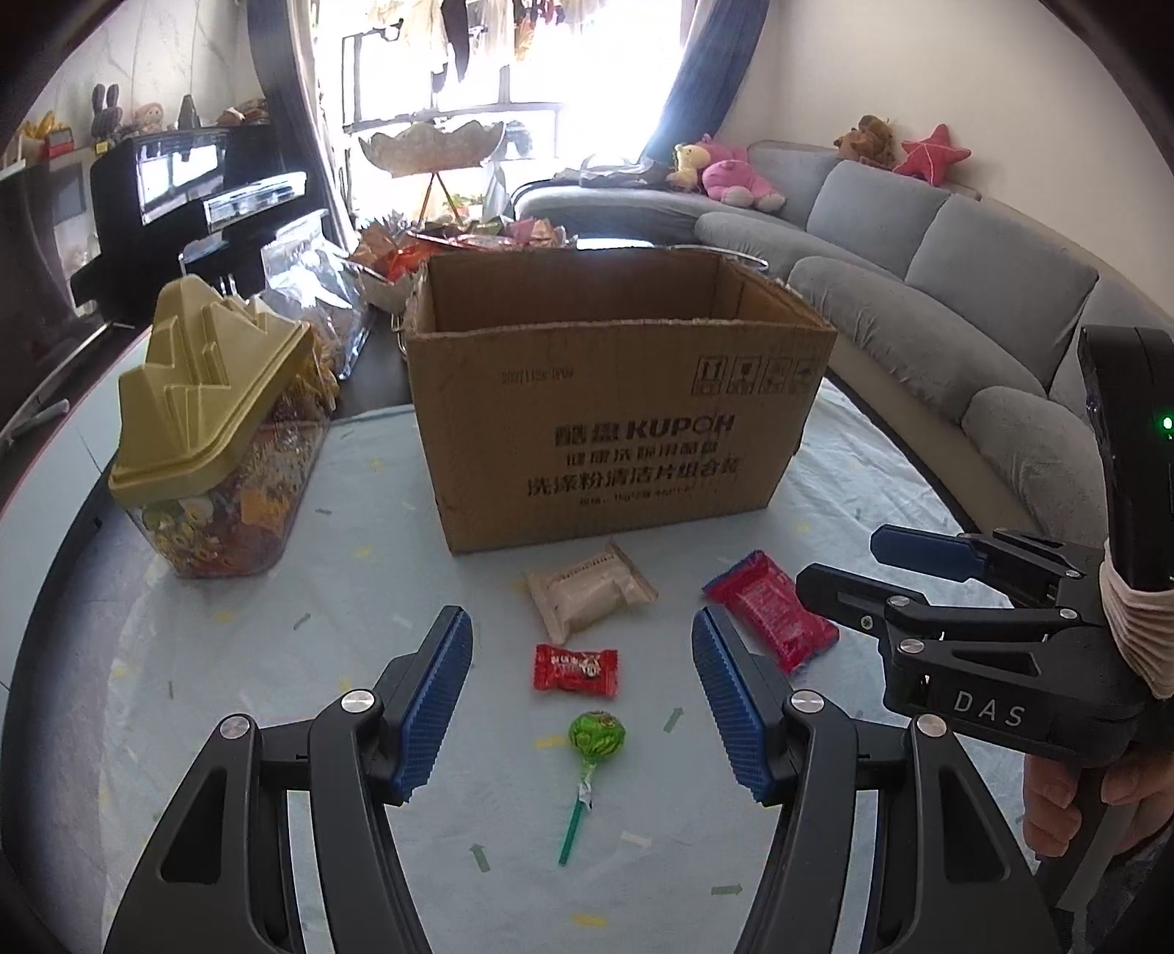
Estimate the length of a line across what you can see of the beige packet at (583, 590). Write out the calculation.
Physical size ≈ 5.8 cm
Opposite edges: (539, 611), (635, 567)
Size in pixels = sqrt((635 - 539)^2 + (611 - 567)^2) = 106 px
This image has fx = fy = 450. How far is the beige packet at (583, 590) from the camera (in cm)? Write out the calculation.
Depth = focal length * physical size / size in pixels = 450 * 5.8 / 106 = 24.6 cm
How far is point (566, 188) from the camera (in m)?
1.631
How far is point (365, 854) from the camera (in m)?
0.041
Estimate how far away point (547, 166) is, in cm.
324.0
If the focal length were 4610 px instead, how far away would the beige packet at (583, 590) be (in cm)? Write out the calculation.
Depth = focal length * physical size / size in pixels = 4610 * 5.8 / 106 = 252.2 cm
